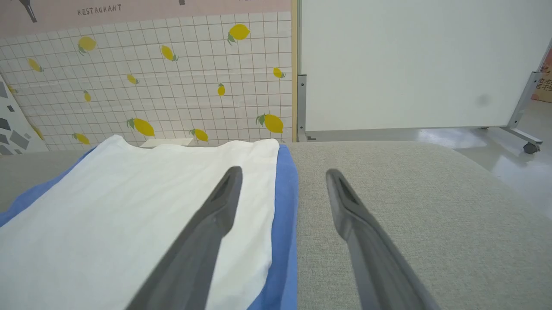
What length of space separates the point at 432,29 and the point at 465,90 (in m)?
0.342

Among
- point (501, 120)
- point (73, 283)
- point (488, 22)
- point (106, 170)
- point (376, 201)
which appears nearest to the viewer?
point (73, 283)

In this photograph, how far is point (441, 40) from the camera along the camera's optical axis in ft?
2.806

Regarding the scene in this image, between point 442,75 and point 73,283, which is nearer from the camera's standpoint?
point 73,283

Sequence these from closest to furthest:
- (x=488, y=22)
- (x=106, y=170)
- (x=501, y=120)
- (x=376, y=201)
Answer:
(x=376, y=201), (x=106, y=170), (x=488, y=22), (x=501, y=120)

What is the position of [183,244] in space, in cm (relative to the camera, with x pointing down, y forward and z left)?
(2.8, 6.4, 2.8)

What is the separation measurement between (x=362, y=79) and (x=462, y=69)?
43.9 centimetres

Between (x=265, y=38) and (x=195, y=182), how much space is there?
0.637 meters

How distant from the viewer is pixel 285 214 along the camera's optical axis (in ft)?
0.795

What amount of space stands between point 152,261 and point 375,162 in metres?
0.334

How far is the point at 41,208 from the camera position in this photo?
10.45 inches

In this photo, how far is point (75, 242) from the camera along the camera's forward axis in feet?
0.722

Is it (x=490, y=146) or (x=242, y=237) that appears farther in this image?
(x=490, y=146)

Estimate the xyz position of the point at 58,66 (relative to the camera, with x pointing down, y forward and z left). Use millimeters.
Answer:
(-359, 815, 886)

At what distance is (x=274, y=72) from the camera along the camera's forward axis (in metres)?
0.802

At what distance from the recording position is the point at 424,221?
0.242 metres

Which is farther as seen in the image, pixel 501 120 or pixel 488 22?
pixel 501 120

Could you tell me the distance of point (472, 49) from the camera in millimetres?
866

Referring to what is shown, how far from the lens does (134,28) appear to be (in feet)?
2.432

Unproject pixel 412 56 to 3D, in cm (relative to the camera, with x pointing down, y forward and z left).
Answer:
(-42.4, 89.3, -58.8)

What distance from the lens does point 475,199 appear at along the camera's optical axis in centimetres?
27.9

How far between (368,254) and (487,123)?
4.715ft

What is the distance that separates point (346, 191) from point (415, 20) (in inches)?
41.90
